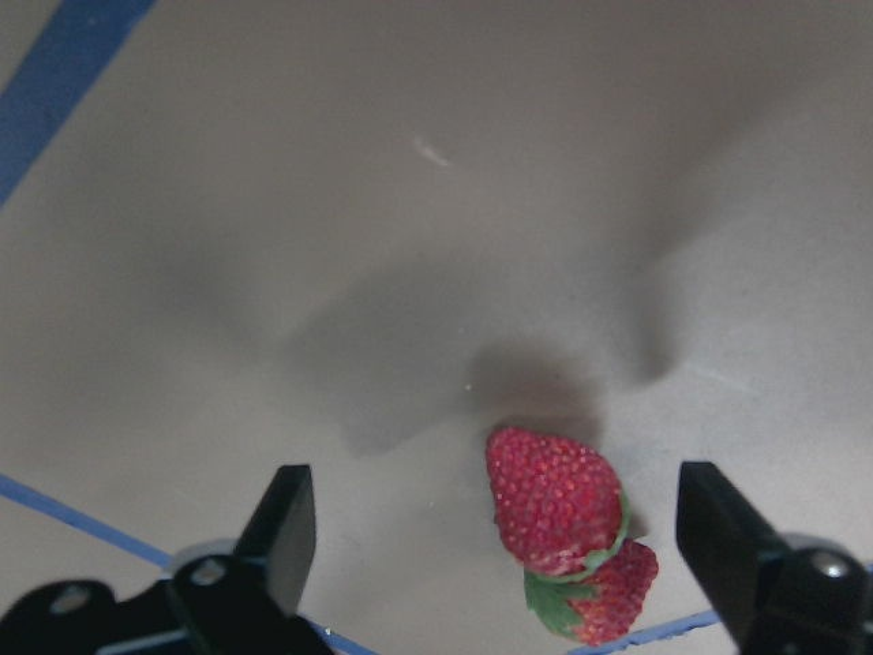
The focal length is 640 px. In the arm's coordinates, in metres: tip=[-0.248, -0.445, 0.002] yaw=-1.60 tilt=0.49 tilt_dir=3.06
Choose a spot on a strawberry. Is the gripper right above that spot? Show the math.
Strawberry: at (559, 504)
Where the gripper would land: (493, 480)
Gap right in the picture ≈ 0.014 m
Gap up in the picture ≈ 0.010 m (measured parallel to the ground, though from here the point appears below the landing spot)
Picture right, in the arm's axes = (cos(yaw), sin(yaw)) = (cos(-1.60), sin(-1.60)) = (-0.029, -1.000)
Picture up, in the arm's axes = (-sin(yaw), cos(yaw)) = (1.000, -0.029)
Move = gap right × picture right + gap up × picture up = 0.014 × (-0.029, -1.000) + 0.010 × (1.000, -0.029) = (0.010, -0.014) m
Target = tip + move = (-0.248, -0.445) + (0.010, -0.014) = (-0.238, -0.459) m
Distance to move = √(0.010² + (-0.014)²) = 0.017 m
Lined up (within 0.02 m)? 0.017 < 0.02, so yes
